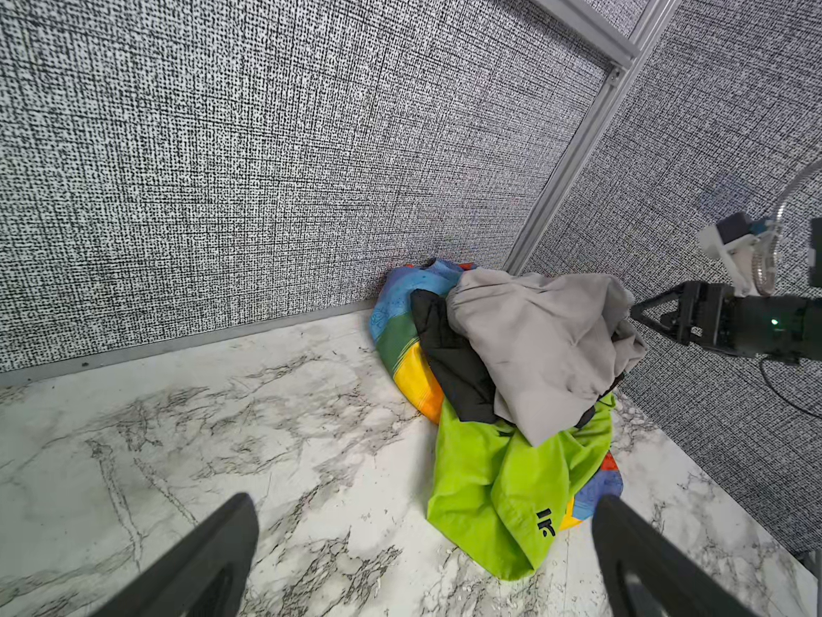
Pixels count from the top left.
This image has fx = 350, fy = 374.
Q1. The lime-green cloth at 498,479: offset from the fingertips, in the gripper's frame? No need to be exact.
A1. 10 cm right / 28 cm down / 24 cm forward.

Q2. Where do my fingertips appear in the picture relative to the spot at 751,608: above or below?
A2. Above.

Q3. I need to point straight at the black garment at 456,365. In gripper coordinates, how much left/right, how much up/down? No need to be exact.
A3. 5 cm right / 20 cm down.

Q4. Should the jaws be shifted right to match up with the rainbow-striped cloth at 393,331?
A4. No.

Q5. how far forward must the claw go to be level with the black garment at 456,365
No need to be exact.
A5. Roughly 35 cm.

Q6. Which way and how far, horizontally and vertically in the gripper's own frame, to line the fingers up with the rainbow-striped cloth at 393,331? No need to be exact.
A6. 4 cm left / 17 cm down.

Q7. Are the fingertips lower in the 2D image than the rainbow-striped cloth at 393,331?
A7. Yes.

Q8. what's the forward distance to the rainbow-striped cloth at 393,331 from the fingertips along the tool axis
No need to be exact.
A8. Roughly 40 cm.

